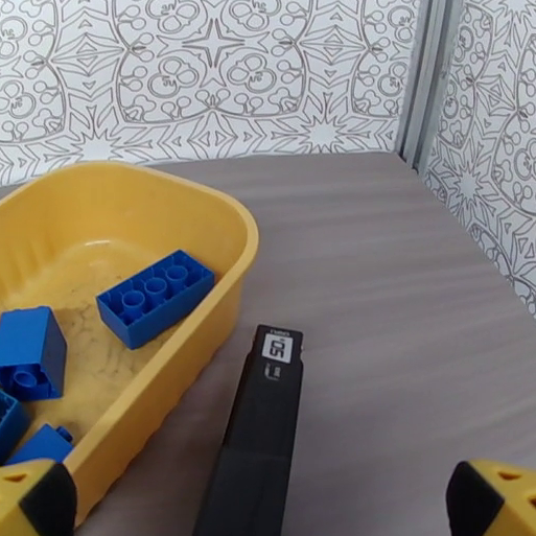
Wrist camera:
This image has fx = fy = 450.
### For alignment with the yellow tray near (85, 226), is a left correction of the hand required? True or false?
true

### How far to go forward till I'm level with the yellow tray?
217 millimetres or so.

